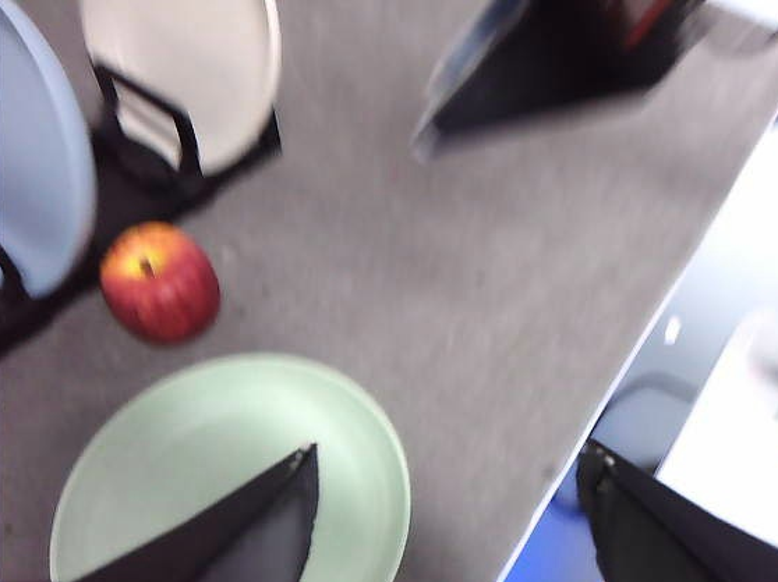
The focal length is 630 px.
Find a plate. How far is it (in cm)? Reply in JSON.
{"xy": [204, 439], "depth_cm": 41.5}
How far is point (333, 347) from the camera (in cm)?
46.2
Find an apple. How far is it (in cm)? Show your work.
Location: (159, 283)
Endpoints: (119, 237), (200, 332)
Span in the image = √((200 - 119)² + (332 - 237)²) = 125 px
True span ≈ 8.0 cm
Depth = focal length · true span / span in the image = 630 · 8.0 / 125 = 40.3 cm
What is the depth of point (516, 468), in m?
0.42
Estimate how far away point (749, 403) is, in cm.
44.6
